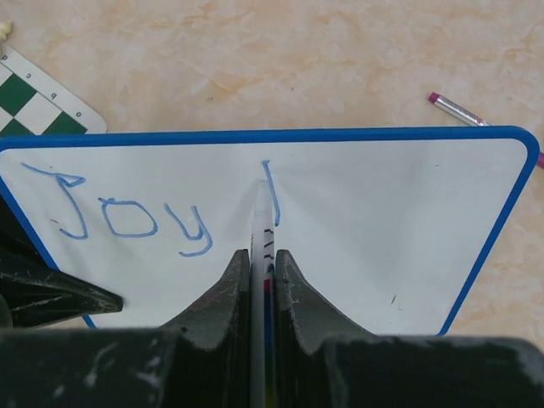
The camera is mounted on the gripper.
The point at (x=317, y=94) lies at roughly 385mm from the camera.
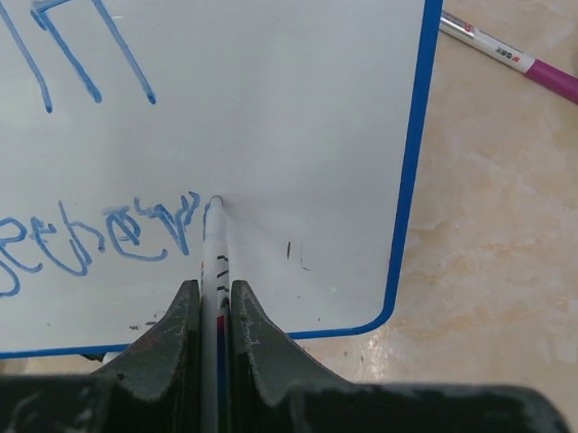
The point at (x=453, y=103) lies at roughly 305mm from the camera.
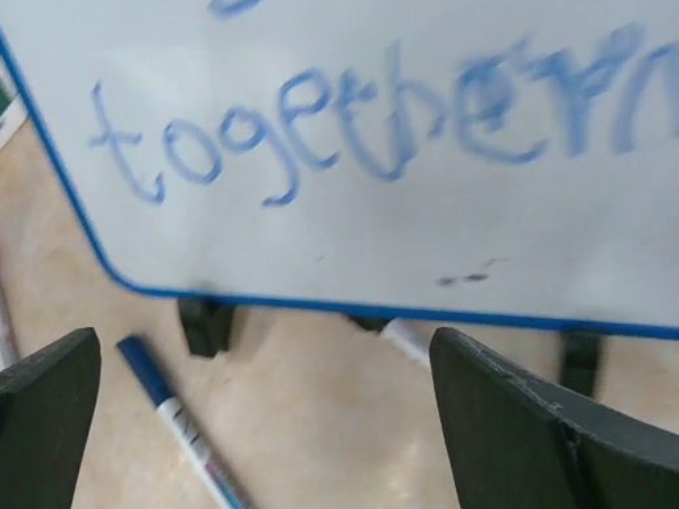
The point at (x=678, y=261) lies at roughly 182mm from the camera.
